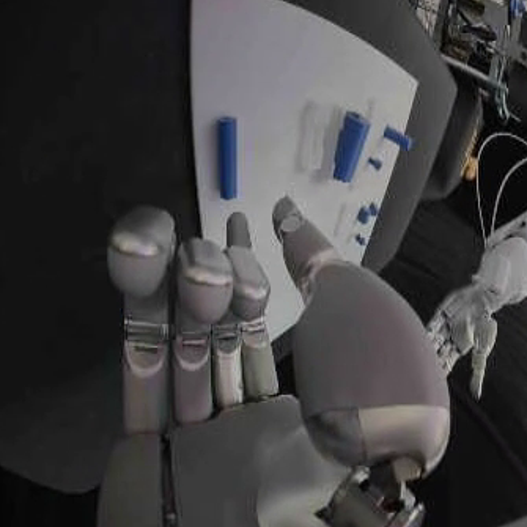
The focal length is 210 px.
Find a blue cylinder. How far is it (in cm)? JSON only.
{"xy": [353, 136], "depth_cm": 19.1}
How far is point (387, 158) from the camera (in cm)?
32.4
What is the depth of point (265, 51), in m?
0.126
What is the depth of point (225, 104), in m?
0.134
